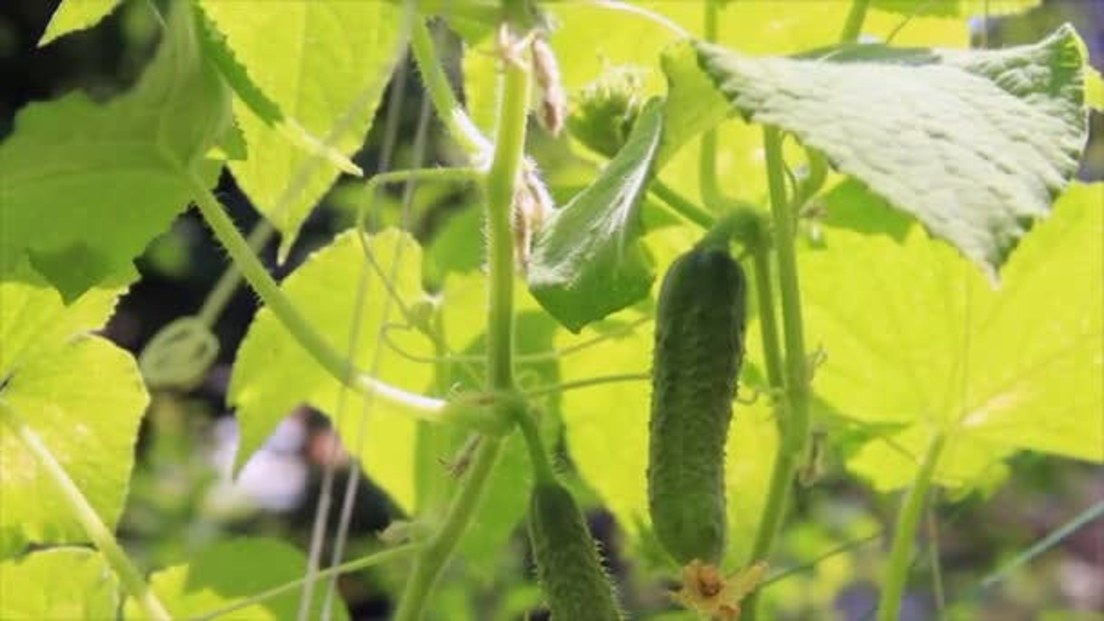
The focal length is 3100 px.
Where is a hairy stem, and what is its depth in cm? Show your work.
Pixel: (296, 318)
Endpoints: (189, 178), (436, 418)
Span in the image = sqrt((436 - 189)^2 + (418 - 178)^2) = 344 px
Physical span: about 11.3 cm
Depth = focal length * physical span / span in the image = 3100 * 11.3 / 344 = 101.8 cm
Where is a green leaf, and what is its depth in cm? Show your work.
Pixel: (934, 126)
Endpoints: (701, 64), (1079, 158)
Span in the image = sqrt((1079 - 701)^2 + (158 - 64)^2) = 390 px
Physical span: about 11.0 cm
Depth = focal length * physical span / span in the image = 3100 * 11.0 / 390 = 87.4 cm
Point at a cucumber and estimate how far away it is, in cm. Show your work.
Pixel: (692, 400)
Endpoints: (681, 563), (703, 244)
Span in the image = sqrt((703 - 681)^2 + (563 - 244)^2) = 320 px
Physical span: about 9.9 cm
Depth = focal length * physical span / span in the image = 3100 * 9.9 / 320 = 95.9 cm
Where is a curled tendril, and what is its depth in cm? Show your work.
Pixel: (178, 354)
Endpoints: (146, 382), (209, 329)
Span in the image = sqrt((209 - 146)^2 + (382 - 329)^2) = 82 px
Physical span: about 2.7 cm
Depth = focal length * physical span / span in the image = 3100 * 2.7 / 82 = 102.1 cm
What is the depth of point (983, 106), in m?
0.891
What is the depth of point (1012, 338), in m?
1.243
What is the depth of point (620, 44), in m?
1.221
